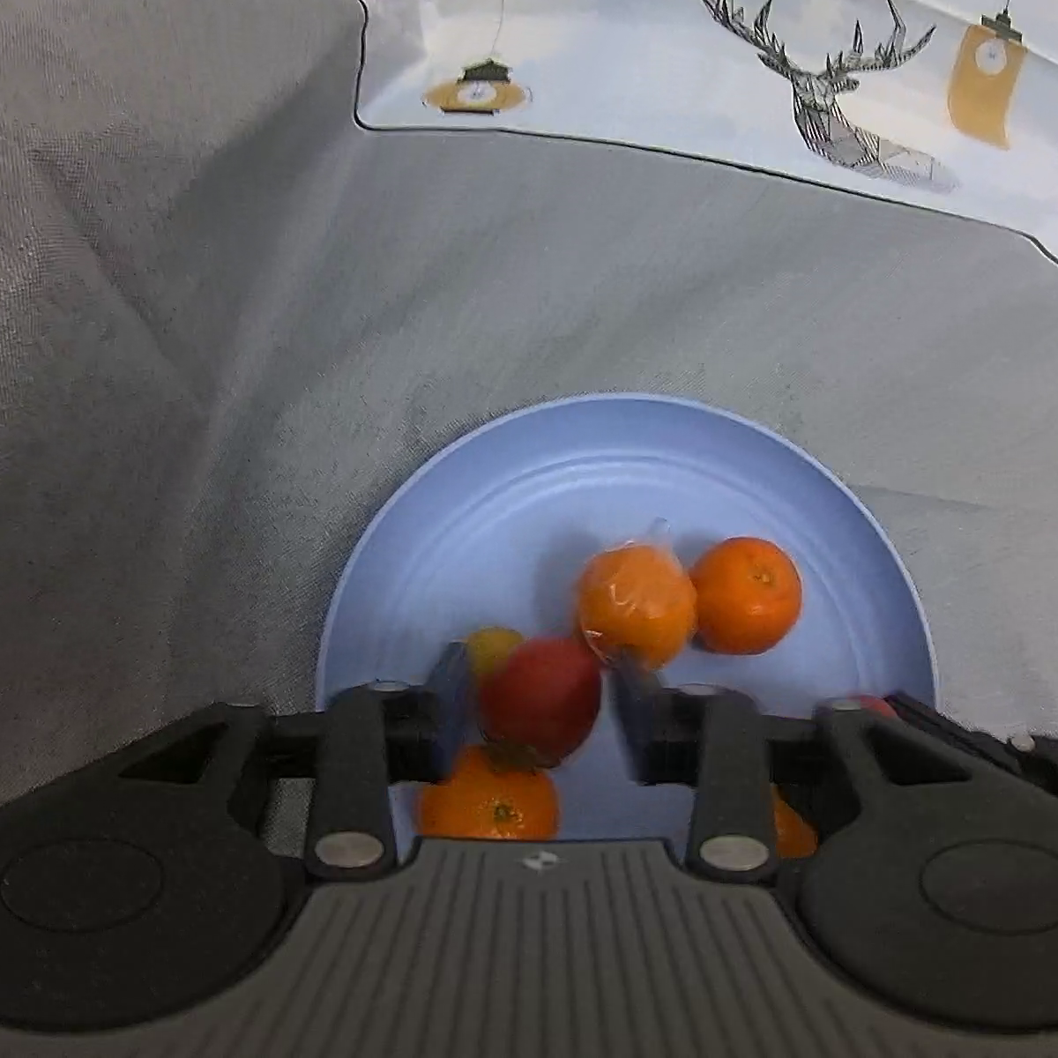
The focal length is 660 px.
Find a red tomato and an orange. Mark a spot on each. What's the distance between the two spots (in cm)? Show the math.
Red tomato: at (542, 702), depth ≈ 14.2 cm
Orange: at (748, 582), depth ≈ 19.3 cm
Difference in the image plane ≈ 6.6 cm
Depth difference = 19.3 - 14.2 = 5.1 cm
Straight-line distance = √(difference in the image plane² + depth difference²) = √(6.6² + 5.1²) = 8.3 cm
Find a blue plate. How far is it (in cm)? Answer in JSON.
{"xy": [488, 534], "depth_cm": 21.2}
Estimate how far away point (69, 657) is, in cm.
15.4
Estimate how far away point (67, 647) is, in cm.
15.3
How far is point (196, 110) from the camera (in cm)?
16.7
